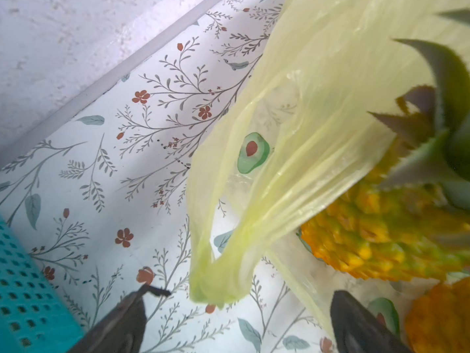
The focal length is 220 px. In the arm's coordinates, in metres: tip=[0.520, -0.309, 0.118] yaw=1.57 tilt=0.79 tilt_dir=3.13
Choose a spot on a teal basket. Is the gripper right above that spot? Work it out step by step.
Teal basket: pixel (16, 325)
Where the gripper would land: (244, 278)
Gap right in the image ≈ -0.129 m
Gap up in the image ≈ -0.017 m
Image right, in the arm's axes = (cos(yaw), sin(yaw)) = (cos(1.57), sin(1.57)) = (0.001, 1.000)
Image up, in the arm's axes = (-sin(yaw), cos(yaw)) = (-1.000, 0.001)
Move = gap right × image right + gap up × image up = -0.129 × (0.001, 1.000) + (-0.017) × (-1.000, 0.001) = (0.017, -0.129) m
Target = tip + move = (0.520, -0.309) + (0.017, -0.129) = (0.537, -0.438) m
Distance to move = √(0.017² + (-0.129)²) = 0.130 m
Lined up (within 0.02 m)? 0.130 ≥ 0.02, so no
